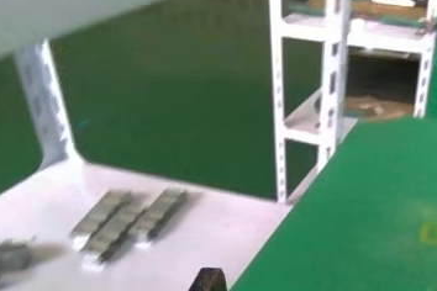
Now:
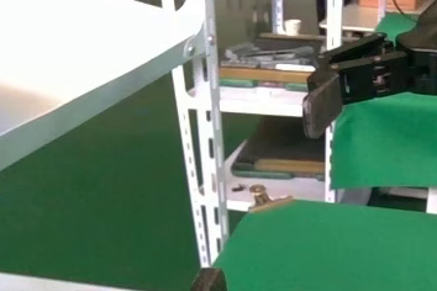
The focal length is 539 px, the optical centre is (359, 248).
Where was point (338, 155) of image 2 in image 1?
[435, 91]
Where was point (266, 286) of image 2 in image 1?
[381, 188]
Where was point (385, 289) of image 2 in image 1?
out of view
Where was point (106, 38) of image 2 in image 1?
out of view
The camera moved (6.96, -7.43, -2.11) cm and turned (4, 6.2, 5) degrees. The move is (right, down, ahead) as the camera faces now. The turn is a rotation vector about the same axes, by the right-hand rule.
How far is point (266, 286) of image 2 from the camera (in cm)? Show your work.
In image 1: (381, 188)
Lens distortion: small
With the camera's turn undone = (381, 188) rotated by (-4, -6.2, -5) degrees = (319, 227)
Shift in y = 227 − 286 = -59 px
Pixels from centre = 227 − 248 = -21 px
Depth = (focal length × move down − pixels from centre × move ahead) ÷ shift = (539 × (-7.43) − (-21) × (-2.11)) ÷ (-59) = (-4004.77 − 44.31) ÷ (-59) = -4049.08 ÷ (-59) = 68.6 cm
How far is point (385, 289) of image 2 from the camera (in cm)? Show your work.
In image 1: out of view, so can't triangulate
Depth ≈ 69.4 cm
